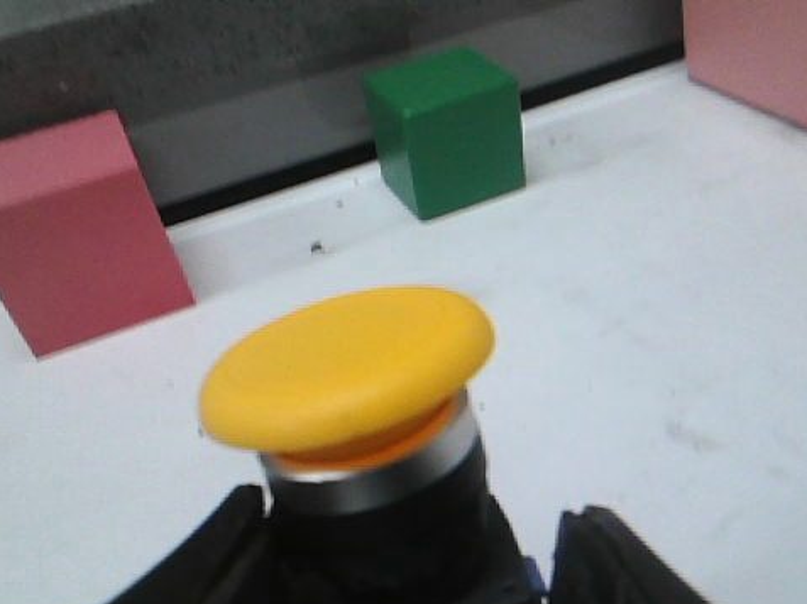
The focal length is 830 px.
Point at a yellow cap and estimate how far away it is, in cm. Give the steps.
Pixel: (354, 367)
Edge pixels: (203, 387), (487, 354)
Size in the image = √((487 - 203)² + (387 - 354)²) = 286 px
Physical size ≈ 3.6 cm
Depth = focal length · physical size / size in the image = 830 · 3.6 / 286 = 10.4 cm
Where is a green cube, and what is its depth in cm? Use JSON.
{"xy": [444, 110], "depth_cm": 31.4}
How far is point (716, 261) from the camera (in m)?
0.286
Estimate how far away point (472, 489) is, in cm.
10.8
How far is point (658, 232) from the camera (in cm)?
30.6
